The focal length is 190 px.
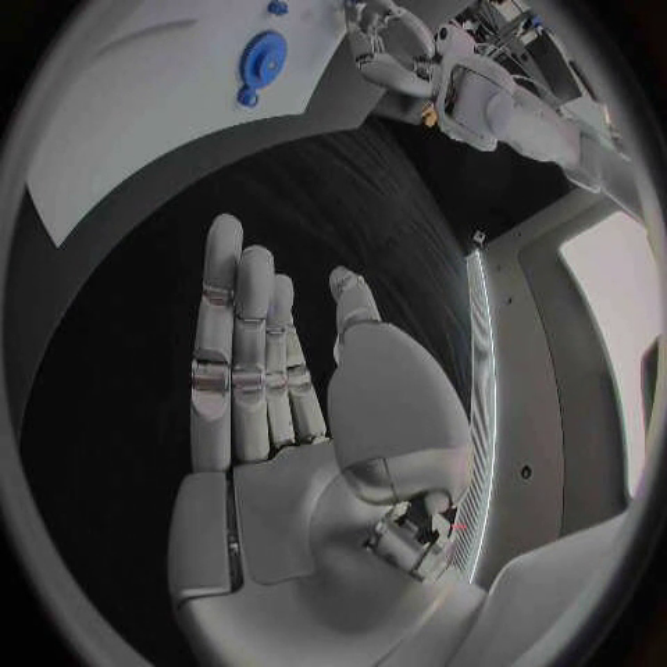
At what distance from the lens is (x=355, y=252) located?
2.816ft

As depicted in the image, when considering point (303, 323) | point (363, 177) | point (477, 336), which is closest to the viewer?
point (303, 323)

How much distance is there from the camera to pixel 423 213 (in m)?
1.465

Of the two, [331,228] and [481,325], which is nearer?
[331,228]

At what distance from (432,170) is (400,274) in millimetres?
1548

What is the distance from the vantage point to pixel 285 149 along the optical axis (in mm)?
754

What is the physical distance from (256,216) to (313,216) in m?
0.259

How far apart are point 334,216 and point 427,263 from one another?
853mm

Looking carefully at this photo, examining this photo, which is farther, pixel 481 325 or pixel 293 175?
pixel 481 325

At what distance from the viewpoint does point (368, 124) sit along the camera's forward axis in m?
1.353

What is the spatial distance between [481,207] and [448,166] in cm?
57.7

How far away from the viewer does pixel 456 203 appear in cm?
174.6

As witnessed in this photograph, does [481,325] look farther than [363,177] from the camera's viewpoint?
Yes

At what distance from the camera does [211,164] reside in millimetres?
196

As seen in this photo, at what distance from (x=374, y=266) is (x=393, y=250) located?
0.238 metres

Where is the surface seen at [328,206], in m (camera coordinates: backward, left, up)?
(-0.824, -0.003, 0.487)

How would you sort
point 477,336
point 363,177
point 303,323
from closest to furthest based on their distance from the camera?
1. point 303,323
2. point 363,177
3. point 477,336

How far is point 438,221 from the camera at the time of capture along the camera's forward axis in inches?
66.36

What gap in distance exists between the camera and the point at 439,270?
138.7 centimetres

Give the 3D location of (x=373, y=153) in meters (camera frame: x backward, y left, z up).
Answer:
(-1.214, -0.361, 1.149)

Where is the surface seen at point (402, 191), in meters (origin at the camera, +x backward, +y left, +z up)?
(-1.321, -0.618, 0.945)

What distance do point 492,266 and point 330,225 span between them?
215.5 centimetres

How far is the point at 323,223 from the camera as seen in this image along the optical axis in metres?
0.785
